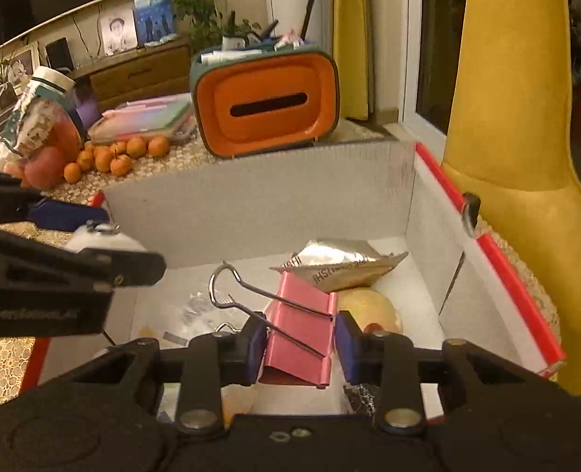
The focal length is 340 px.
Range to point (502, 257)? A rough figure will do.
About 17 cm.
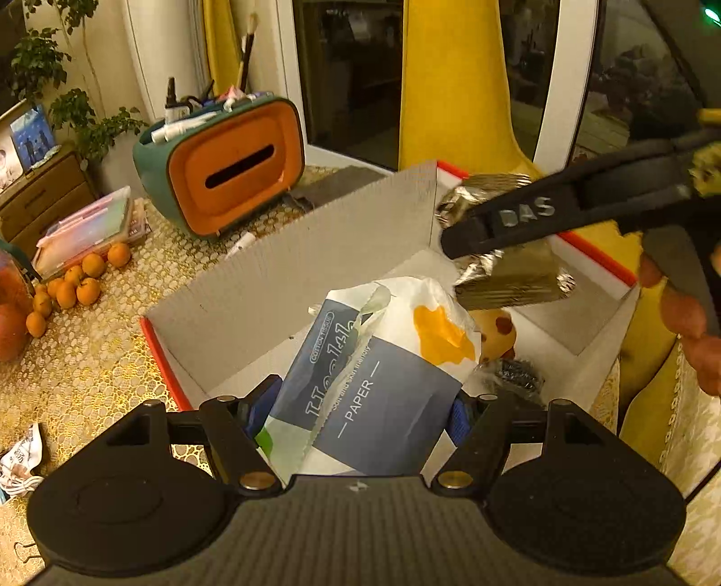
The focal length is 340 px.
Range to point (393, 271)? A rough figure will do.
About 34 cm.
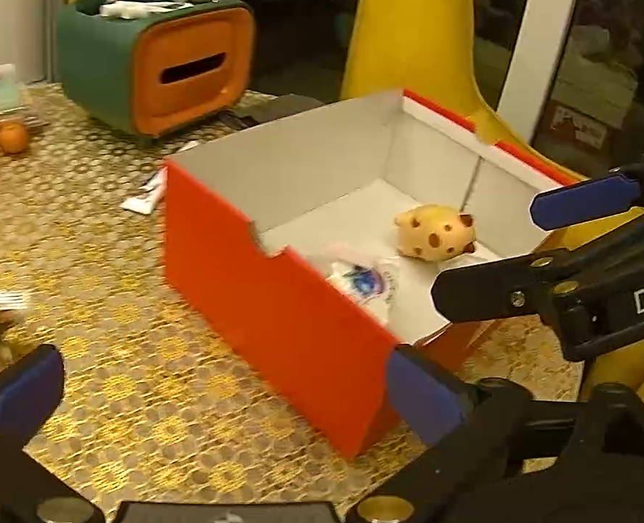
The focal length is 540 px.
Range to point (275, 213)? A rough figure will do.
About 48 cm.
